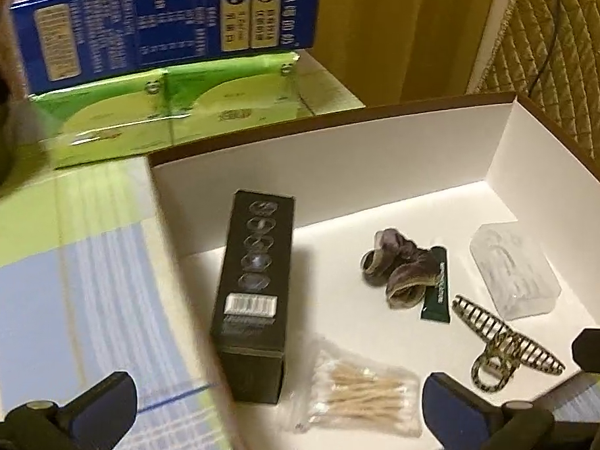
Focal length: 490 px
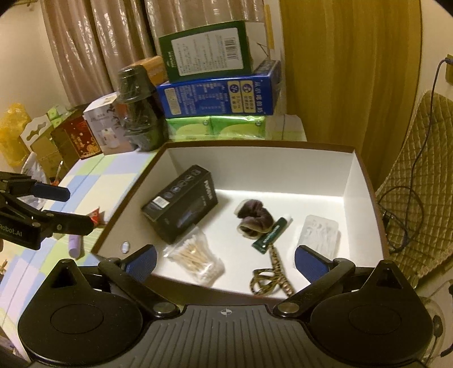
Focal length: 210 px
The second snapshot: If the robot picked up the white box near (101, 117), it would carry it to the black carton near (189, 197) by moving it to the right in the frame.
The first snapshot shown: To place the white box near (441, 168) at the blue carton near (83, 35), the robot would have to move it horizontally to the left in the image.
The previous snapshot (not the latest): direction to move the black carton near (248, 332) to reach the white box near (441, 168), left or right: right
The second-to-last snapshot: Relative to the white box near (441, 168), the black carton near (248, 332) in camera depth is closer.
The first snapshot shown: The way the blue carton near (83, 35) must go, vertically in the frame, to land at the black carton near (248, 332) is down.
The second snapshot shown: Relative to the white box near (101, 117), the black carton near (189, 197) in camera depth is closer.
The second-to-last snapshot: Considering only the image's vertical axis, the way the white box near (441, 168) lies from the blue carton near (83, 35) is down.
